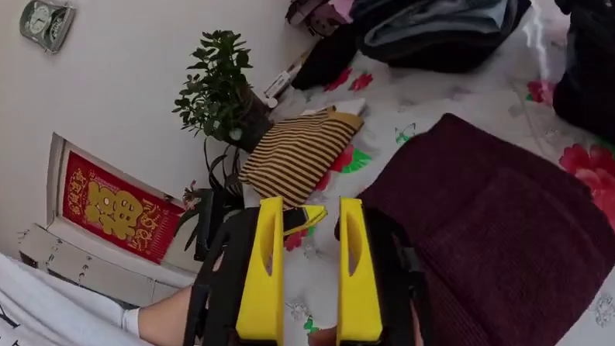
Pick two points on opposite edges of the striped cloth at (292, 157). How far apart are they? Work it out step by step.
Actual size ≈ 27.3 cm
Edges: (262, 197), (330, 108)
Apparent size = √((330 - 262)² + (197 - 108)²) = 112 px
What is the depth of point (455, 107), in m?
0.28
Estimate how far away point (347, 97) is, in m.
0.54
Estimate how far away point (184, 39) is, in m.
0.79
